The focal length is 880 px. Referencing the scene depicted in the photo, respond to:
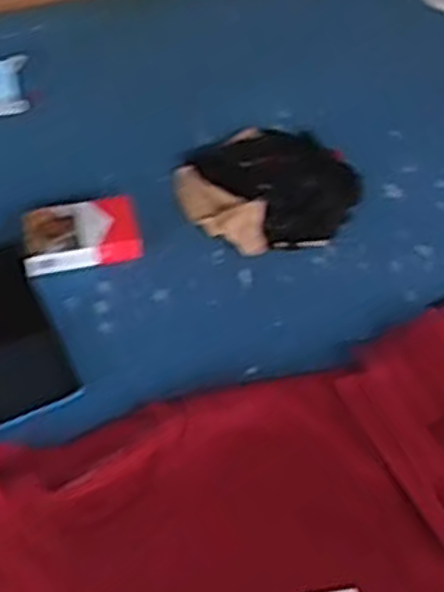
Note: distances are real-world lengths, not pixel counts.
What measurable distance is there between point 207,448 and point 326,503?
0.09 metres

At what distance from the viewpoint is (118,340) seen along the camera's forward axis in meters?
0.72

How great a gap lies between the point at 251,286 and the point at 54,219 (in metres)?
0.18

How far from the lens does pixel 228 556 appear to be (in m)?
0.61

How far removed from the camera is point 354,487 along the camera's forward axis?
0.63 metres

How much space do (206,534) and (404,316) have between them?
0.24 m

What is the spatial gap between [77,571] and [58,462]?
0.08 m

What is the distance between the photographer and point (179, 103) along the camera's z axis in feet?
3.05

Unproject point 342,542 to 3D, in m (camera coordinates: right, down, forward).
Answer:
(0.081, 0.163, 0.610)

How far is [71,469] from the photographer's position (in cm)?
63.4

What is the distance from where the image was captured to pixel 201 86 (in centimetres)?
94.3

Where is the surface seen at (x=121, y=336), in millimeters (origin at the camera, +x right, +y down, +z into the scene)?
(-80, 31, 723)

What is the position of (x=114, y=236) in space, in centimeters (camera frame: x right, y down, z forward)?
(-9.0, -5.1, 75.0)

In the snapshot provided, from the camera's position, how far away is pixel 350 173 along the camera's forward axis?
33.08 inches

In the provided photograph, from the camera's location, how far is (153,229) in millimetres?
800

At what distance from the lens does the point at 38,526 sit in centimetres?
61.0

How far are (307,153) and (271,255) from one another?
0.12m
